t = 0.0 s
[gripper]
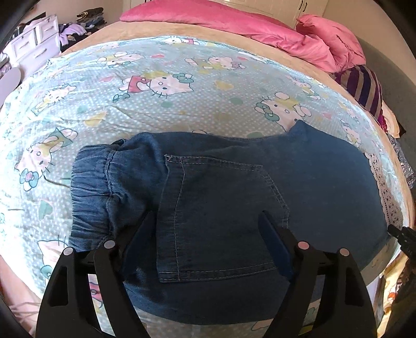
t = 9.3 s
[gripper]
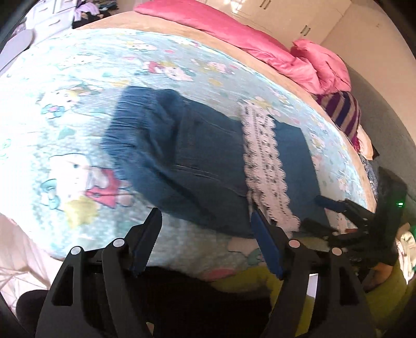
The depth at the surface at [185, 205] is 6 inches.
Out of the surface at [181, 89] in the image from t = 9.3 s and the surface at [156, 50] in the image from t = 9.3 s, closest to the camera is the surface at [181, 89] in the image from t = 9.3 s.
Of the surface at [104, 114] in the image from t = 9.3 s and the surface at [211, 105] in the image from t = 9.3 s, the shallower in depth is the surface at [104, 114] in the image from t = 9.3 s.
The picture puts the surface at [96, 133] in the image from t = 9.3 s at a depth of 6 inches.
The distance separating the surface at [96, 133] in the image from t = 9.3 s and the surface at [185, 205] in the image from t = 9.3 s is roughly 5 inches.
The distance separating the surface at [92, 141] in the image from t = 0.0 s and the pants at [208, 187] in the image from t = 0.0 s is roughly 6 inches.
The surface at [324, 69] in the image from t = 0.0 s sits 24 inches from the camera.
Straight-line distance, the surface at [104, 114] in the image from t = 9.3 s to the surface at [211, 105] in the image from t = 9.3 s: 7 inches.
